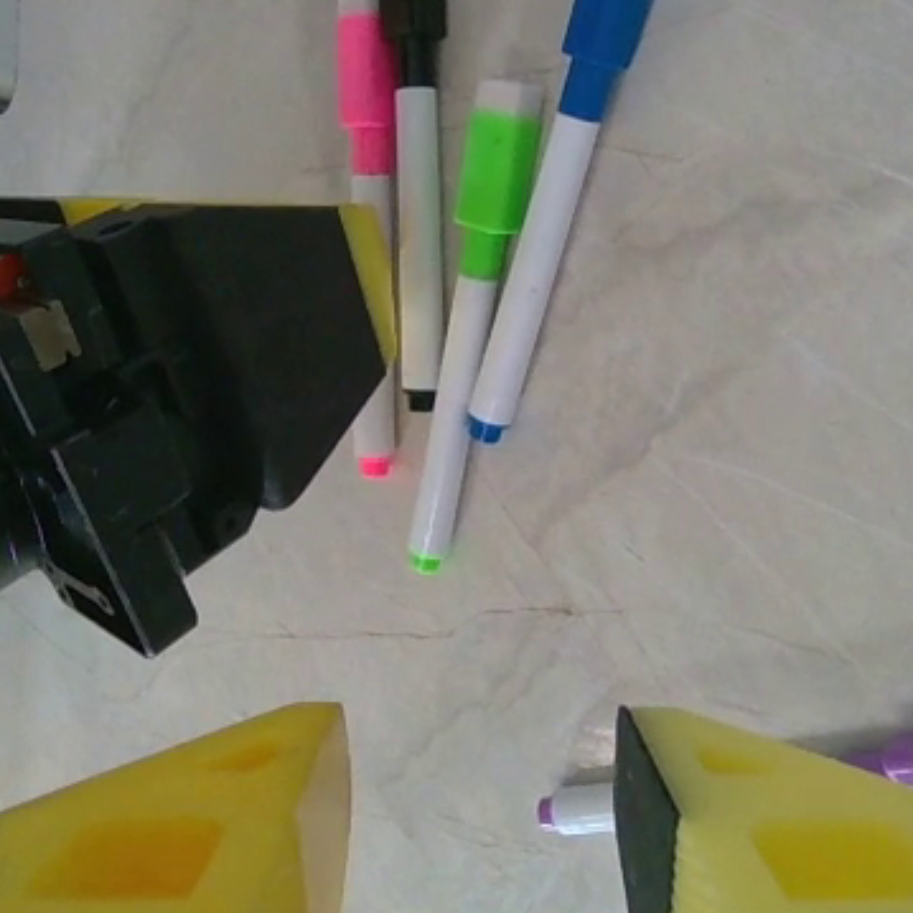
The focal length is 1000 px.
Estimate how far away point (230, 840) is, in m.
0.07
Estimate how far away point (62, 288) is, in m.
0.15
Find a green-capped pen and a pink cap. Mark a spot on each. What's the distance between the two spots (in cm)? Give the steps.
Green-capped pen: pixel (507, 123), depth ≈ 20.3 cm
Pink cap: pixel (364, 52), depth ≈ 22.2 cm
Difference across the image ≈ 3.7 cm
Depth difference = 22.2 - 20.3 = 1.9 cm
Total distance = √(difference across the image² + depth difference²) = √(3.7² + 1.9²) = 4.2 cm
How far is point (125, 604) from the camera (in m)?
0.16
